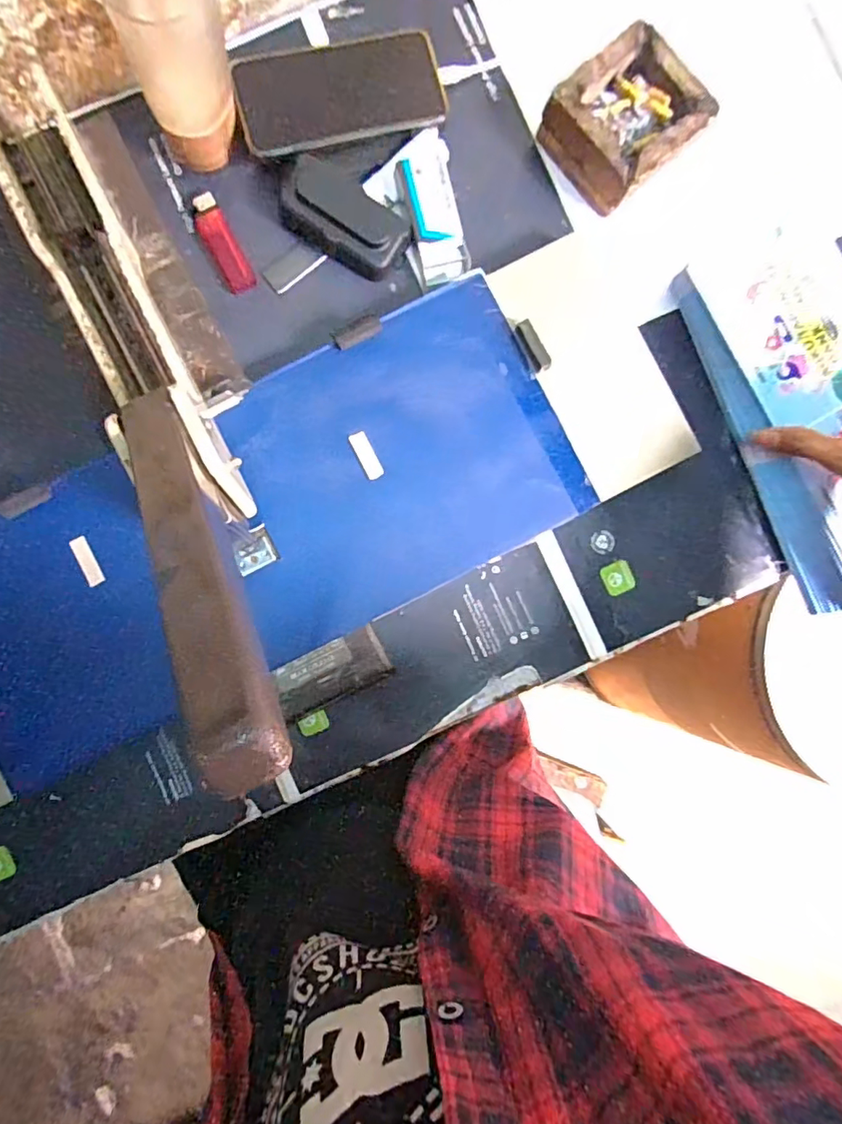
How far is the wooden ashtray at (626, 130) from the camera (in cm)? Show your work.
Endpoints: (559, 171), (684, 64)
Actual size ≈ 13.3 cm
Size in the image = √((684 - 559)² + (171 - 64)²) = 165 px
Focal length ≈ 530 px
Distance from the camera = focal length · actual size / size in the image = 530 · 13.3 / 165 = 42.7 cm
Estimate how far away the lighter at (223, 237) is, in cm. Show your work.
Endpoints: (196, 195), (246, 292)
Actual size ≈ 8.9 cm
Size in the image = √((246 - 196)² + (292 - 195)²) = 109 px
Distance from the camera = focal length · actual size / size in the image = 530 · 8.9 / 109 = 43.3 cm
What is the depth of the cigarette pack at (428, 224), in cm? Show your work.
Endpoints: (417, 149), (446, 283)
Actual size ≈ 11.2 cm
Size in the image = √((446 - 417)² + (283 - 149)²) = 137 px
Distance from the camera = focal length · actual size / size in the image = 530 · 11.2 / 137 = 43.3 cm
